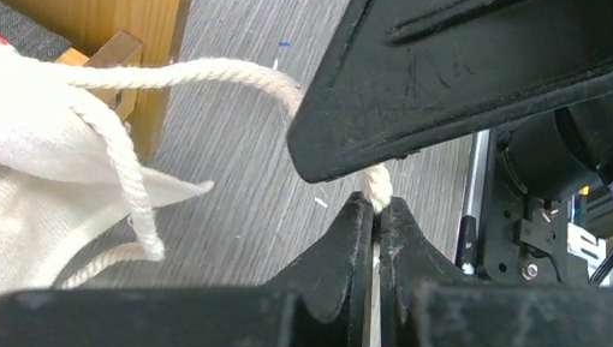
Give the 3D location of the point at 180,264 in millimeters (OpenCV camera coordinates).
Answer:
(-62, 45, 275)

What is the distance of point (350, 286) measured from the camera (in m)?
0.084

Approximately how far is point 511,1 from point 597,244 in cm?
35.3

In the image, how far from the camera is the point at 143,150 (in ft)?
0.910

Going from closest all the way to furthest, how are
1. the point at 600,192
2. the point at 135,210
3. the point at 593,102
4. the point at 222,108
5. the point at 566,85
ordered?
the point at 566,85
the point at 135,210
the point at 593,102
the point at 222,108
the point at 600,192

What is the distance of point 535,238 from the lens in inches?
13.65

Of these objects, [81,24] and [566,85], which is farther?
[81,24]

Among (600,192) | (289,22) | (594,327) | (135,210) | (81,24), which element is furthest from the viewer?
(600,192)

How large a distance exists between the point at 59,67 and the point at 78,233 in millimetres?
72

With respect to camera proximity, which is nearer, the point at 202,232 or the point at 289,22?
the point at 202,232

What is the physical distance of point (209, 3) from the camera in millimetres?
350

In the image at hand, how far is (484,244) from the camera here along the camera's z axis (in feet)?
1.098

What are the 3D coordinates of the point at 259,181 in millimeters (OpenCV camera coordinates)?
(-26, 5, 309)

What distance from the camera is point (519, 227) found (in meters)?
0.345

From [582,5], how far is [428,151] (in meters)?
0.270

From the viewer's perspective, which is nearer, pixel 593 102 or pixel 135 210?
pixel 135 210

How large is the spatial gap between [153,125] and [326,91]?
0.554 feet

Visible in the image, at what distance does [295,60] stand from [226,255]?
0.143 metres

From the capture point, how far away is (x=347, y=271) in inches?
3.56

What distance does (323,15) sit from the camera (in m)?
0.382

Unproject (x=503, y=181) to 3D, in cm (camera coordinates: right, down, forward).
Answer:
(14.2, 0.6, 36.0)

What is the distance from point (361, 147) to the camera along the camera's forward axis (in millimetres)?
112
